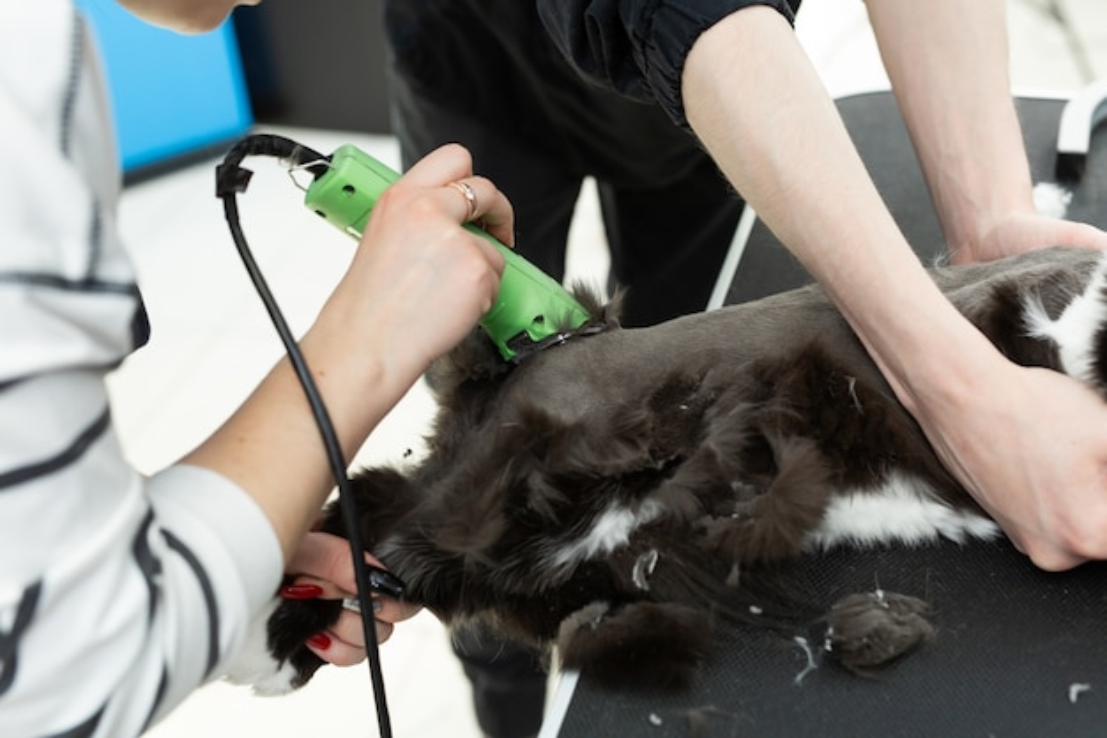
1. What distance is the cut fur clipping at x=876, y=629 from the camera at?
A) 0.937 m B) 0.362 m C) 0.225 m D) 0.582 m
A)
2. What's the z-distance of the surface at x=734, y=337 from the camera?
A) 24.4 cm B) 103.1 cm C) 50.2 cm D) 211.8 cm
B)
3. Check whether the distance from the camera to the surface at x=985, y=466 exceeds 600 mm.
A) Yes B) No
A)
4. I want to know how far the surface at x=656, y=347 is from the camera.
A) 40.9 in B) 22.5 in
A)
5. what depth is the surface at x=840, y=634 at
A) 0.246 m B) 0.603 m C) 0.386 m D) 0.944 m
D)
